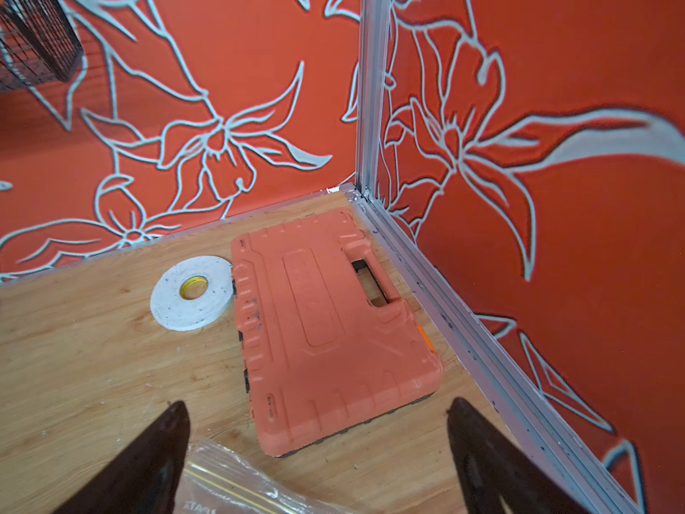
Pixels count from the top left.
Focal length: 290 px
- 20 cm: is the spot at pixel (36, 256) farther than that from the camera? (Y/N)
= Y
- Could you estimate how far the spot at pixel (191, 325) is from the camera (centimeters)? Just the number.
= 37.2
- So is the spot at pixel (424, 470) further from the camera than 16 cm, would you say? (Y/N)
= Y
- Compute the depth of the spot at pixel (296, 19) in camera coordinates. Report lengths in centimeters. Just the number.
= 42.9
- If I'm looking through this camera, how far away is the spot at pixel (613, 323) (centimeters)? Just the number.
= 26.7
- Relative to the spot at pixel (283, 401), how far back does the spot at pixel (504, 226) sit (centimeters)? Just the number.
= 7.5
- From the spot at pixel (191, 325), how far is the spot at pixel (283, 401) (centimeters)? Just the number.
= 18.6
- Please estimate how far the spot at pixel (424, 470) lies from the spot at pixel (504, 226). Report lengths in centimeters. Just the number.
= 25.2
